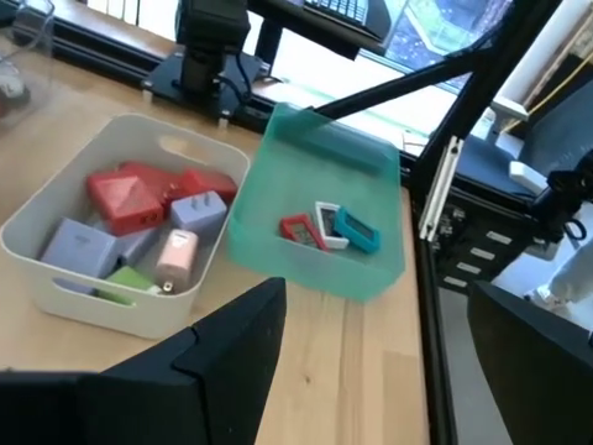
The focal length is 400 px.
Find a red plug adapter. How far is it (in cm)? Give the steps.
Position in the image: (127, 203)
Endpoints: (110, 172), (142, 229)
Size in the image = √((142 - 110)² + (229 - 172)²) = 65 px
Physical size ≈ 6.2 cm
Distance = focal length × physical size / size in the image = 400 × 6.2 / 65 = 38.2 cm
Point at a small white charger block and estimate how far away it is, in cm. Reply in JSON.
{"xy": [336, 241], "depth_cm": 48.4}
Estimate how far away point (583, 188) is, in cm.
61.8
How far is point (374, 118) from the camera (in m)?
0.638
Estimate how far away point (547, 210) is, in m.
0.673
